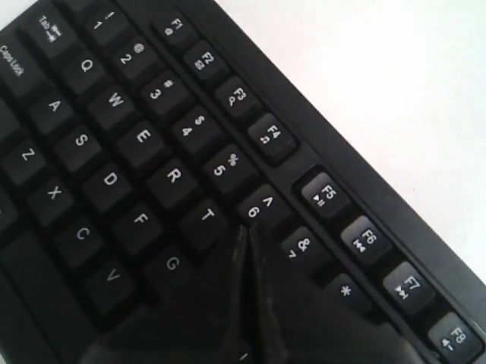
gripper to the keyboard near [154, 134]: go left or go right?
left
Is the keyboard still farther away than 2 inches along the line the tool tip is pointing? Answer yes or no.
No.
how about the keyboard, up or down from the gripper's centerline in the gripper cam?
up
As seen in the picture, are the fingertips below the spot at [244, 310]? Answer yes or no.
No.
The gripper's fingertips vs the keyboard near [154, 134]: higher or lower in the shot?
Lower.
